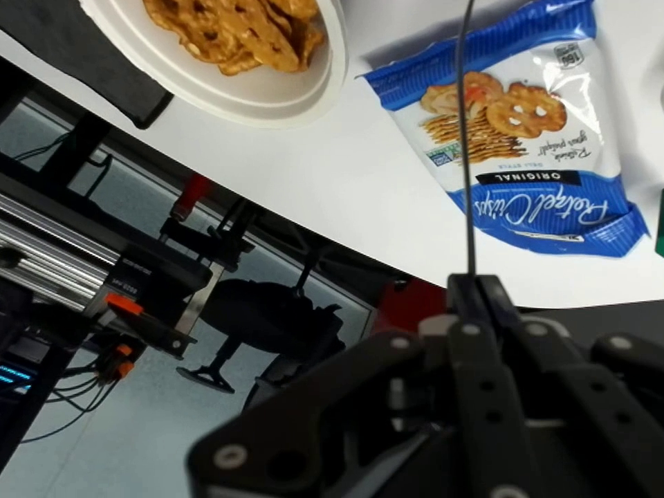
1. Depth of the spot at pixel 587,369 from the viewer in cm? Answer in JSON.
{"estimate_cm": 9.9}
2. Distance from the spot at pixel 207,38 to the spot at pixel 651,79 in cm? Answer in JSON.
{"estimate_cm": 24.9}
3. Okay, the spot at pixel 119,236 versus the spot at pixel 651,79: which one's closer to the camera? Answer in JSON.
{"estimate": "spot at pixel 651,79"}
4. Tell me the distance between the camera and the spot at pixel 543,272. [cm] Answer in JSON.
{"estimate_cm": 45.5}
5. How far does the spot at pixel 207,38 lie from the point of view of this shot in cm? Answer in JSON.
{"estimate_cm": 30.9}
